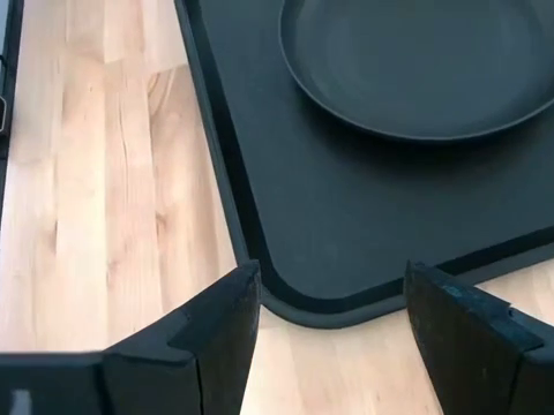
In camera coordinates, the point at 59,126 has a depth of 388 millimetres.
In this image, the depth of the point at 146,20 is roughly 425 millimetres.
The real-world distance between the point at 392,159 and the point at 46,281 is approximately 303 millimetres.
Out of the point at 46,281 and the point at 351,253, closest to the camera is the point at 351,253.
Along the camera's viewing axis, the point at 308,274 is 274 millimetres out.
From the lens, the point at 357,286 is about 263 millimetres away.
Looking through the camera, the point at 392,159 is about 295 millimetres away.
